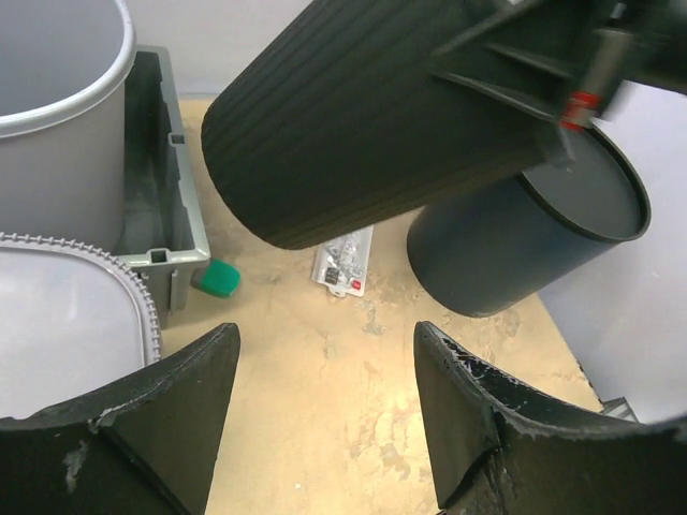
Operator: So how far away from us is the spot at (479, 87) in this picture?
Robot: About 244 mm.
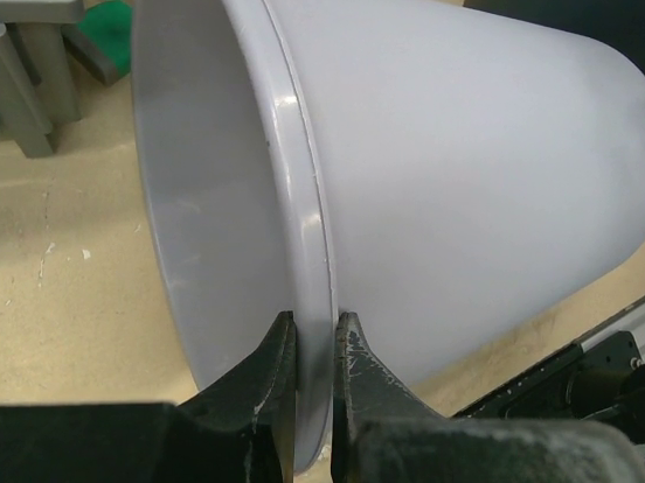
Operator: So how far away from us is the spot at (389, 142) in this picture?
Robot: About 140 mm.
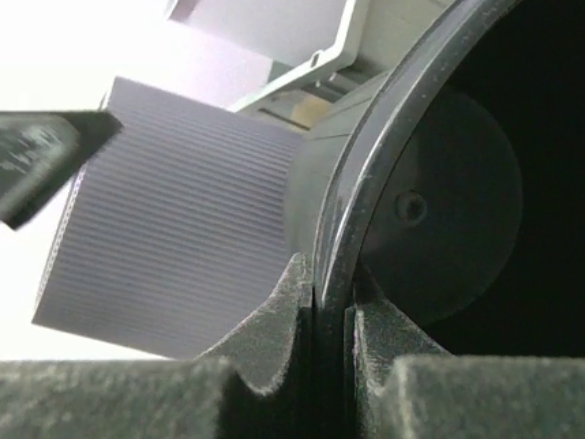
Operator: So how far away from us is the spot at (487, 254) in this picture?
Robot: About 224 mm.
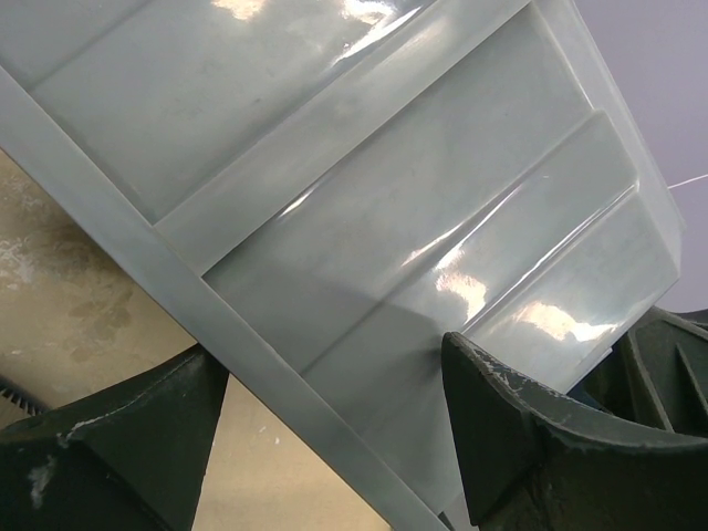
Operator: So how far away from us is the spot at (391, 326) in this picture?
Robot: About 139 mm.
